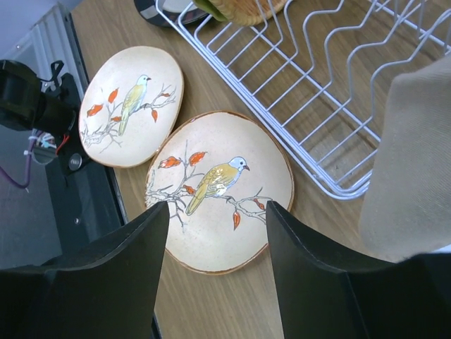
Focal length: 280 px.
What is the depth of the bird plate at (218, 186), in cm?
34.5
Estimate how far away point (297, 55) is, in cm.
35.6
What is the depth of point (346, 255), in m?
0.075
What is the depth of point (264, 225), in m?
0.320
